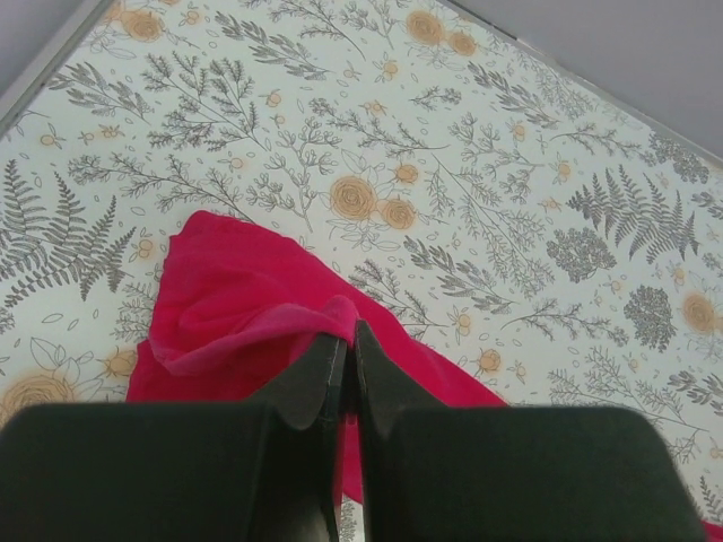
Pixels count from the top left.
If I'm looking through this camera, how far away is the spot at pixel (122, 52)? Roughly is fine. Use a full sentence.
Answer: Looking through the camera, the spot at pixel (122, 52) is about 35 cm away.
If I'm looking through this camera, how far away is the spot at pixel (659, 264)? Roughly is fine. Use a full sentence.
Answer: Looking through the camera, the spot at pixel (659, 264) is about 43 cm away.
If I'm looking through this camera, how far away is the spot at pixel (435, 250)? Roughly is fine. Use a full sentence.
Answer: Looking through the camera, the spot at pixel (435, 250) is about 37 cm away.
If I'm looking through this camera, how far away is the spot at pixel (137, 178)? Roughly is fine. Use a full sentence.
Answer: Looking through the camera, the spot at pixel (137, 178) is about 33 cm away.
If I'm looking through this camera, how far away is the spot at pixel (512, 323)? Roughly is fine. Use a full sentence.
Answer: Looking through the camera, the spot at pixel (512, 323) is about 37 cm away.
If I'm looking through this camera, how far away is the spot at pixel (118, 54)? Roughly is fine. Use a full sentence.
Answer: Looking through the camera, the spot at pixel (118, 54) is about 35 cm away.
